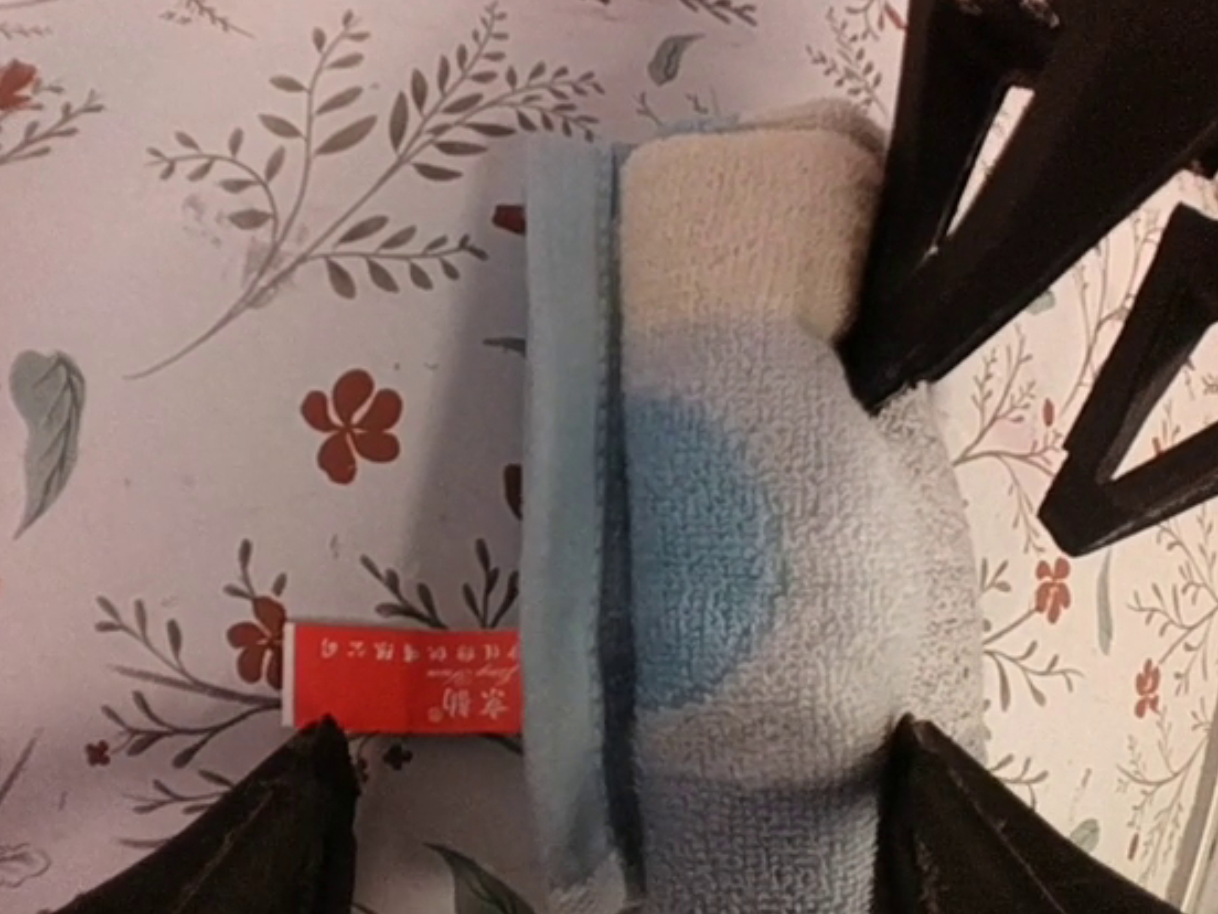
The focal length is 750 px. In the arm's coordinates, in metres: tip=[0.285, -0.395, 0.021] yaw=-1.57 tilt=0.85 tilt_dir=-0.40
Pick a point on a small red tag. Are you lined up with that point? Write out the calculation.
Small red tag: pixel (398, 683)
Going straight down, the gripper lands at: (618, 767)
Error right in the picture ≈ -0.028 m
Error up in the picture ≈ 0.011 m
Picture right, in the arm's axes = (cos(yaw), sin(yaw)) = (cos(-1.57), sin(-1.57)) = (0.001, -1.000)
Picture up, in the arm's axes = (-sin(yaw), cos(yaw)) = (1.000, 0.001)
Move = error right × picture right + error up × picture up = -0.028 × (0.001, -1.000) + 0.011 × (1.000, 0.001) = (0.011, 0.028) m
Goal = tip + move = (0.285, -0.395) + (0.011, 0.028) = (0.296, -0.367) m
Distance to move = √(0.011² + 0.028²) = 0.030 m
Lined up (within 0.02 m)? 0.030 ≥ 0.02, so no
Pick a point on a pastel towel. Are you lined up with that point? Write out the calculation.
Pastel towel: pixel (751, 568)
Going straight down, the gripper lands at: (618, 767)
Error right in the picture ≈ 0.010 m
Error up in the picture ≈ 0.027 m
Picture right, in the arm's axes = (cos(yaw), sin(yaw)) = (cos(-1.57), sin(-1.57)) = (0.001, -1.000)
Picture up, in the arm's axes = (-sin(yaw), cos(yaw)) = (1.000, 0.001)
Move = error right × picture right + error up × picture up = 0.010 × (0.001, -1.000) + 0.027 × (1.000, 0.001) = (0.027, -0.010) m
Goal = tip + move = (0.285, -0.395) + (0.027, -0.010) = (0.312, -0.405) m
Distance to move = √(0.027² + (-0.010)²) = 0.029 m
Lined up (within 0.02 m)? 0.029 ≥ 0.02, so no
